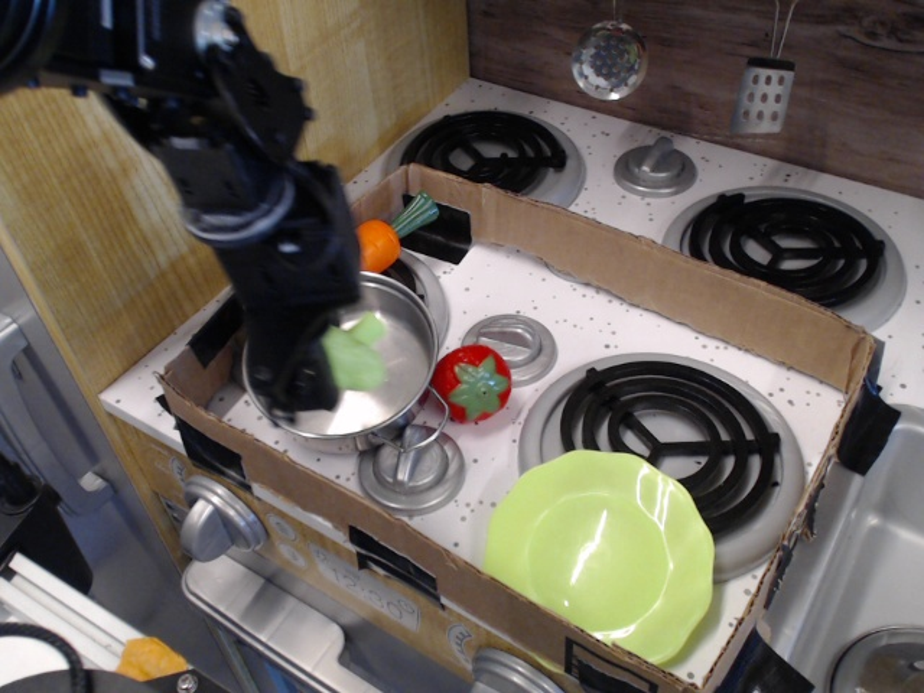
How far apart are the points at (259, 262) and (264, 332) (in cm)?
2.8
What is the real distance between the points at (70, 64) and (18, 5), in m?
0.032
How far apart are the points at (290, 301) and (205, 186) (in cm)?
6.0
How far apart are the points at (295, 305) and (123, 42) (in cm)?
13.1
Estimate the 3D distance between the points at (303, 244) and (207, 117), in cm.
5.3
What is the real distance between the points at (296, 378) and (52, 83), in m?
0.149
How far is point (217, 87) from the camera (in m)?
0.251
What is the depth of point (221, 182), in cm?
28.6
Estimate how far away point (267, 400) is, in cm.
33.0
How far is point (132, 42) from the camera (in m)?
0.218
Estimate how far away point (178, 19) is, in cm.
22.7
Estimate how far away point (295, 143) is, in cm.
29.9
